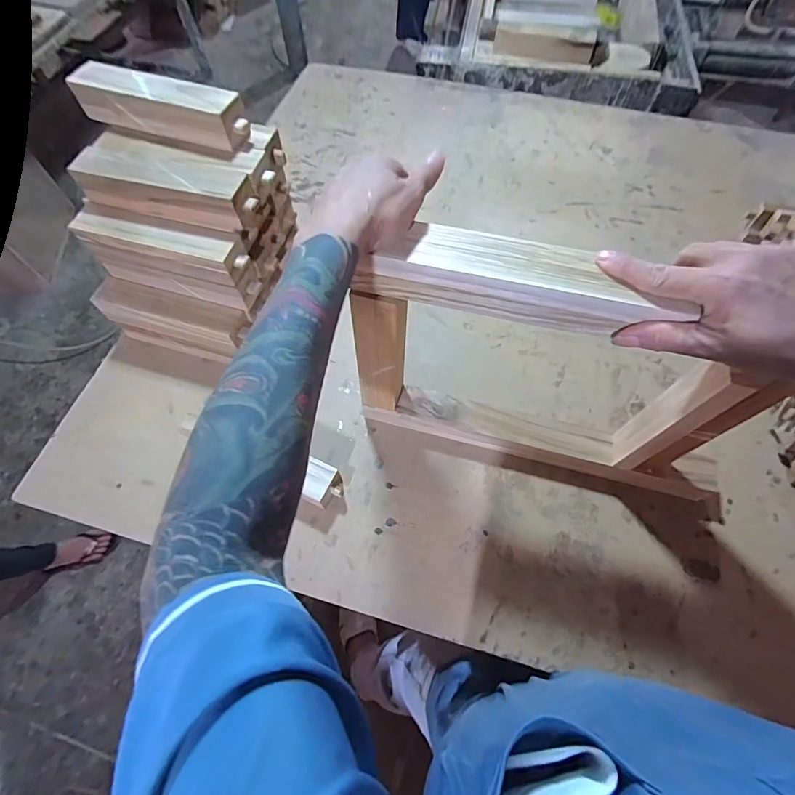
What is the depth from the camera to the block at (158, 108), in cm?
52.4
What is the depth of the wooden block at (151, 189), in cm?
53.1
